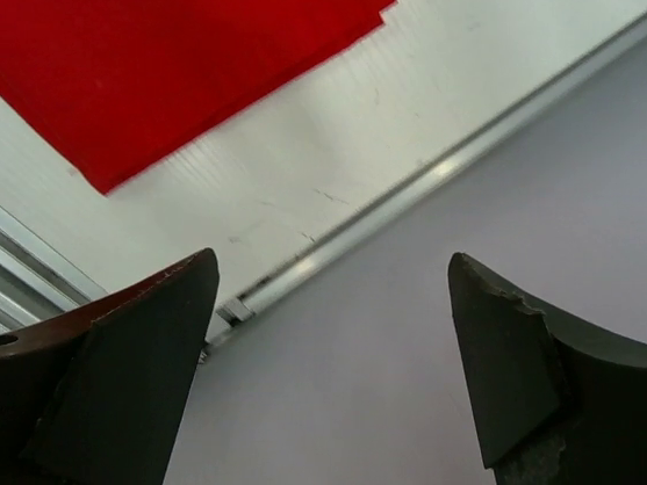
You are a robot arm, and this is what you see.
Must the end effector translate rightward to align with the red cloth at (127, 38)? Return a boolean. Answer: false
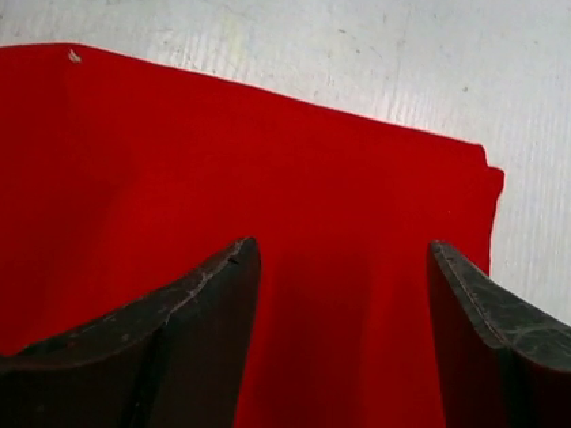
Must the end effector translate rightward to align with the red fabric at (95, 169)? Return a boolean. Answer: false
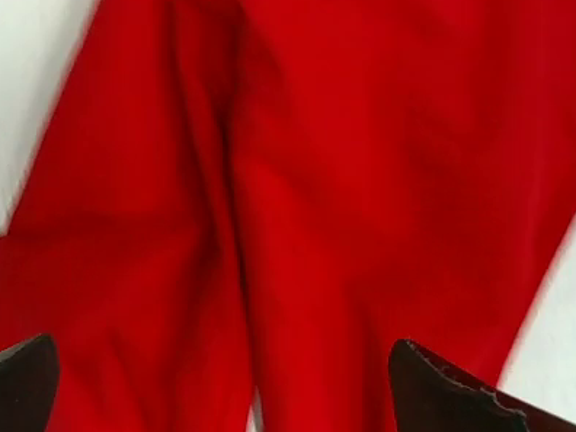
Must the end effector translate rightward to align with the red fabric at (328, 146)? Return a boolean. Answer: true
